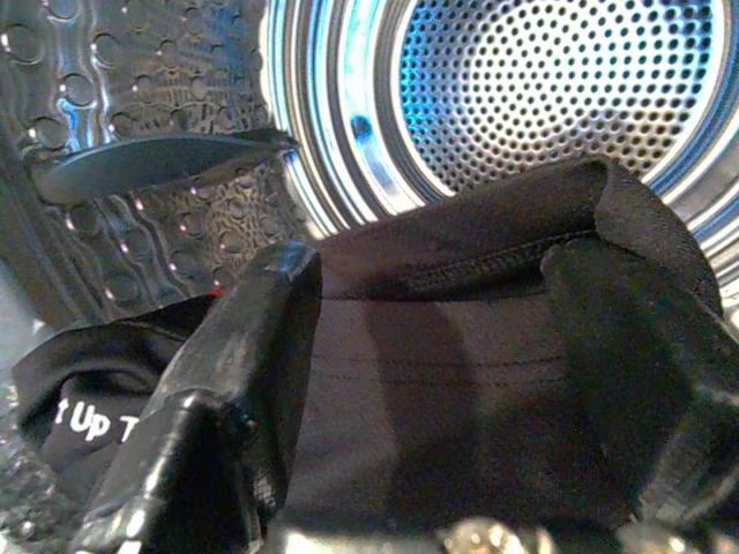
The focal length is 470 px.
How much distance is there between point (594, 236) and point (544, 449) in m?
0.044

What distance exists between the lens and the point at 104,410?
187 mm

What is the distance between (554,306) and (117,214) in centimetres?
35.0

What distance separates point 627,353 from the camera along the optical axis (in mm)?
69

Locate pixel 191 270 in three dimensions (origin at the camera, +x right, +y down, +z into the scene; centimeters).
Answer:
(-16.7, 0.1, 43.9)

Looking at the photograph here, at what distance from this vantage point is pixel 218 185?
488 mm

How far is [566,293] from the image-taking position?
0.087 metres

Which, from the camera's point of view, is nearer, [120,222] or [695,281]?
[695,281]

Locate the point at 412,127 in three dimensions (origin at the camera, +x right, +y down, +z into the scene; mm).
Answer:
(57, -177, 577)

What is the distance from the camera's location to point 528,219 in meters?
0.098

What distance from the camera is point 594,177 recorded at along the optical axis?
0.300 feet

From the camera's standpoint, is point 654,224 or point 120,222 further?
point 120,222

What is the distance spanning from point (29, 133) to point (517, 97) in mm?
461

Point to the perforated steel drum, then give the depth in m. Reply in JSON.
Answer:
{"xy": [554, 115], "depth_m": 0.506}

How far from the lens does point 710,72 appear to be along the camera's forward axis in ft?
1.410

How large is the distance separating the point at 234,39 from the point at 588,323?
1.754ft

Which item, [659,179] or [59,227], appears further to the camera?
[659,179]

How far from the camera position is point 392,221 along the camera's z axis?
112mm
